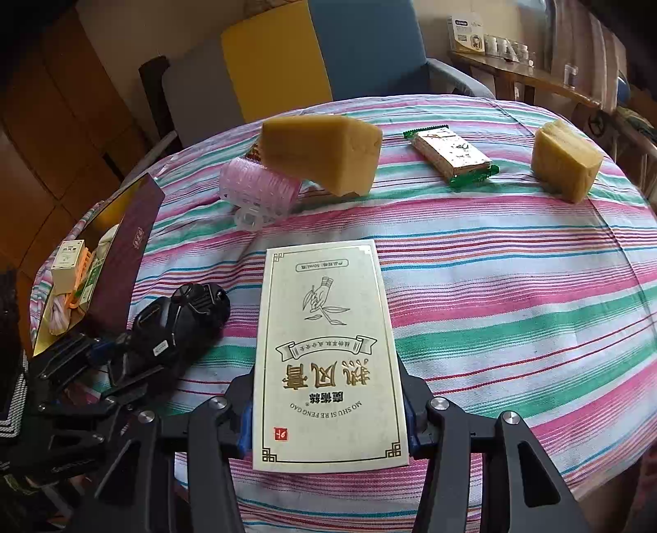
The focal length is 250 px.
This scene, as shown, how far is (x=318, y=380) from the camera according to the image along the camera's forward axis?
80 mm

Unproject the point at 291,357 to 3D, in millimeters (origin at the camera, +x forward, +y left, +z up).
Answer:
(86, 13, -24)

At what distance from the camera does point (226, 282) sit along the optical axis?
0.616 feet

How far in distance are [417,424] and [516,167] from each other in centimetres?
26.7

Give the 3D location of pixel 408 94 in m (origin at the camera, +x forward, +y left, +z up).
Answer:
(0.675, -0.291, 0.699)

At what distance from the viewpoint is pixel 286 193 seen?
0.598 ft

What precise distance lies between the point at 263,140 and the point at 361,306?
0.15m

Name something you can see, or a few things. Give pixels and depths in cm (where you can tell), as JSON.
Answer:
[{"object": "green-edged snack packet", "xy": [452, 158], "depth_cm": 18.6}, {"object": "small sponge", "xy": [565, 158]}]

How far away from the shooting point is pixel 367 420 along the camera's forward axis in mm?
72

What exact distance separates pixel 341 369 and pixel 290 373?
17 millimetres

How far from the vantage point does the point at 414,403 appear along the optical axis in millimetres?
77

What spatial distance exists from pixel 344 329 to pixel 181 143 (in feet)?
4.25

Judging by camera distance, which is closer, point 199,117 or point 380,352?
point 380,352

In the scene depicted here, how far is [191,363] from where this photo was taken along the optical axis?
15.3 centimetres

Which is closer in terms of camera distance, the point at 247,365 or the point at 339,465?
the point at 339,465

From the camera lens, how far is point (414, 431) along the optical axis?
6.8cm

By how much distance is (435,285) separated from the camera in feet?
0.47

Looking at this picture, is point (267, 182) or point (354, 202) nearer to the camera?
point (267, 182)
